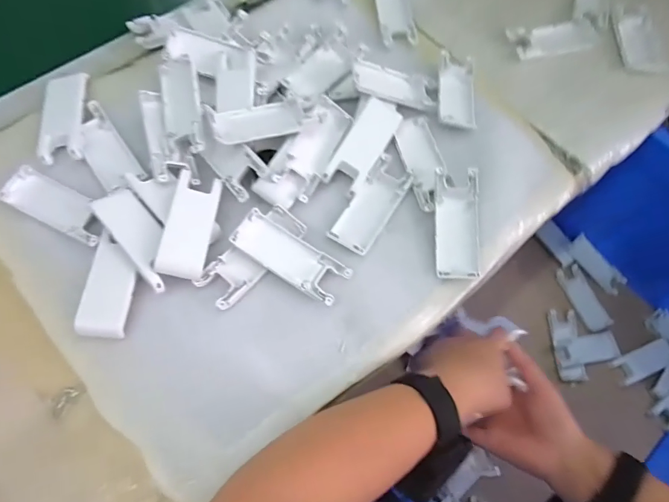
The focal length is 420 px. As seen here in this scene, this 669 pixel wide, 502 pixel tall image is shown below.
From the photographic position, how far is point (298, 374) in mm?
354

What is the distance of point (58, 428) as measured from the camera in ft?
1.031

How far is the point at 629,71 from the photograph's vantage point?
490mm

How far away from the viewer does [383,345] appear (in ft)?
1.213

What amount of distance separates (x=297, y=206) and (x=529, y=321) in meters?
0.460

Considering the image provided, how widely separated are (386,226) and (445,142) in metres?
0.111

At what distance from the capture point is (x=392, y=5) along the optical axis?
508 millimetres

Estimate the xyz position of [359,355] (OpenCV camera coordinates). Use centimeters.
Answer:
(2.1, 9.0, 36.1)

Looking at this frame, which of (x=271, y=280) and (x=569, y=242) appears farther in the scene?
(x=569, y=242)

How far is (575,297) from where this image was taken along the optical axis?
2.232 feet

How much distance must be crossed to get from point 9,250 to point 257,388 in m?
0.246

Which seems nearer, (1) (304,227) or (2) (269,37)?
(1) (304,227)

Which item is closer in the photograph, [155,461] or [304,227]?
[155,461]

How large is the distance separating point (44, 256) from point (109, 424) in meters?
0.157

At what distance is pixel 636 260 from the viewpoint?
0.656 meters

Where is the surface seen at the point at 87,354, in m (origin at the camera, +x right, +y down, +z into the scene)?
(-0.202, 0.085, 0.336)

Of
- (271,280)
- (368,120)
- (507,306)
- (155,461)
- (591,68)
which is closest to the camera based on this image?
(155,461)

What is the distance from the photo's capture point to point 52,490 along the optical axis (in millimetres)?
301

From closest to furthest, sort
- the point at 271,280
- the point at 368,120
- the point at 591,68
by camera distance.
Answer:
1. the point at 271,280
2. the point at 368,120
3. the point at 591,68

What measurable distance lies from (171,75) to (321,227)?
0.209 meters

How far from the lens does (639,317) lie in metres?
0.668

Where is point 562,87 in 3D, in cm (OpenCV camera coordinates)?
(24.7, -17.7, 48.0)

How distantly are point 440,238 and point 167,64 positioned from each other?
311mm
